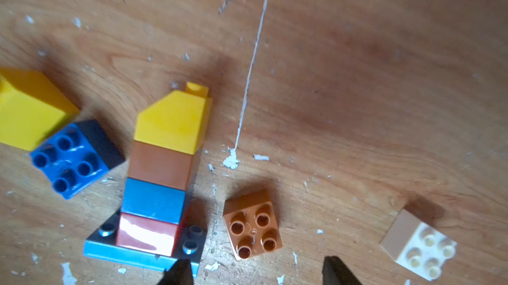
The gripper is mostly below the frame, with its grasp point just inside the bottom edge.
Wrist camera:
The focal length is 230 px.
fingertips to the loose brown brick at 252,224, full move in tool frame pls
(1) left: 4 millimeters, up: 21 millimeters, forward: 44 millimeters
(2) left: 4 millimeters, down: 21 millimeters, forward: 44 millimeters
(2) left: 4 millimeters, down: 21 millimeters, forward: 44 millimeters
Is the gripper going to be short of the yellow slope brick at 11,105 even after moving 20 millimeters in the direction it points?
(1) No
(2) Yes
(2) Yes
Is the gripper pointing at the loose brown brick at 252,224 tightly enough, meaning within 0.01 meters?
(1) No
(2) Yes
(1) No
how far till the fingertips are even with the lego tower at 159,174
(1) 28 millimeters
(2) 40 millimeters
(2) 40 millimeters
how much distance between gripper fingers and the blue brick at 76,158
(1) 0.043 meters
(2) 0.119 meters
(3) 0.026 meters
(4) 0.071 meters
(2) 0.119 meters
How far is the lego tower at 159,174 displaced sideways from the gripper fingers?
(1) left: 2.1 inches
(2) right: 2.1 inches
(1) left: 2.1 inches
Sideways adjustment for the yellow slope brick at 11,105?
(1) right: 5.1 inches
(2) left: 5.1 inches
(2) left: 5.1 inches
